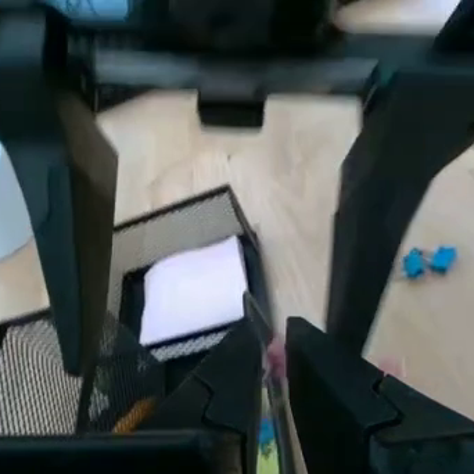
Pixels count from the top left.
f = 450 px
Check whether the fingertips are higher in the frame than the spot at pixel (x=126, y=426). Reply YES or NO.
YES.
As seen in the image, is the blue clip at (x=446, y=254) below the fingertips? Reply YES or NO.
NO.
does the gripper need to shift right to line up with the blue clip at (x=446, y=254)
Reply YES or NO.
YES
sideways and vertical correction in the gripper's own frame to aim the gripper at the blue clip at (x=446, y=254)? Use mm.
The gripper should go 112 millimeters to the right and 30 millimeters down.
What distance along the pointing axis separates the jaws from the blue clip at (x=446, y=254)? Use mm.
139 millimeters from the fingertips.
